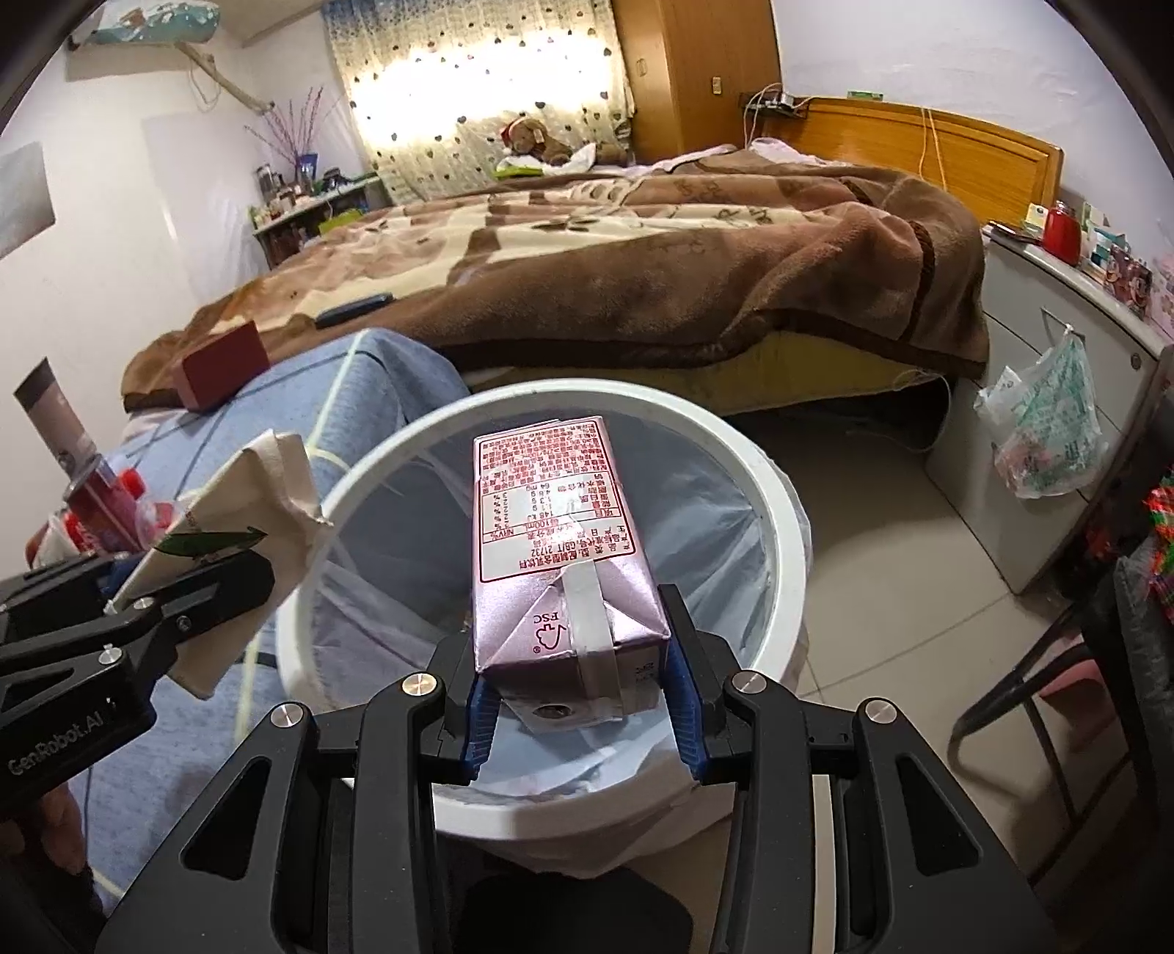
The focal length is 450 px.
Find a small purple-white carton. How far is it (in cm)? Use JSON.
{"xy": [569, 617], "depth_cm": 8.1}
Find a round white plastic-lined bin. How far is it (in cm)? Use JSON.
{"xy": [577, 803], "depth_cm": 10.8}
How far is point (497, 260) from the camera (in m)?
0.688
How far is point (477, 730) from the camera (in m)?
0.071
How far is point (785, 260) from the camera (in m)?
0.542
